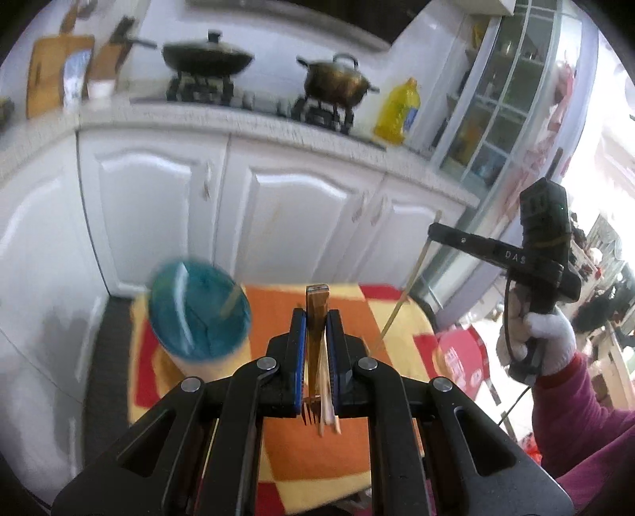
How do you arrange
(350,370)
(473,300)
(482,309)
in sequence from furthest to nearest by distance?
(482,309)
(473,300)
(350,370)

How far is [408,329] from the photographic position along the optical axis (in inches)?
20.00

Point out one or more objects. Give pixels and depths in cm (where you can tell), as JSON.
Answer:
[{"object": "teal-rimmed utensil cup", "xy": [199, 314], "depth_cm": 28.3}, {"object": "chopstick", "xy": [413, 278]}, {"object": "yellow oil bottle", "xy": [397, 111], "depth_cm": 94.8}, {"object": "brown-handled fork", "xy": [316, 314], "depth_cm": 11.5}]

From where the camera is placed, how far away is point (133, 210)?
0.554 metres

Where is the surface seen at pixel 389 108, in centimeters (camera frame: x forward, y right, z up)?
(98.2, 36.7, 73.5)

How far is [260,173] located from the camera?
59.5cm

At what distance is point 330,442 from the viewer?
27.8 centimetres

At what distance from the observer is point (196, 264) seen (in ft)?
0.897

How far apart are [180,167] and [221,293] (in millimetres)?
419

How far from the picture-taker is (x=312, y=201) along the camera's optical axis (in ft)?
2.274

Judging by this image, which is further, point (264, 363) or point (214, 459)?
point (264, 363)

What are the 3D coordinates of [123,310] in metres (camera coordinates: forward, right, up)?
(0.741, -0.759, -0.204)

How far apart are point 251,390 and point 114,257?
87.7 cm

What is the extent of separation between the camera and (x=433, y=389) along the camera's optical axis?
6.4 cm

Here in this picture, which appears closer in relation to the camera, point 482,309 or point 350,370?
point 350,370

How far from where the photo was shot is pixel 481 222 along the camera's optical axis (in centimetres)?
83.8

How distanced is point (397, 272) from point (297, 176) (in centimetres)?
63.8

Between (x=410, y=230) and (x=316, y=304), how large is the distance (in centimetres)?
84.5
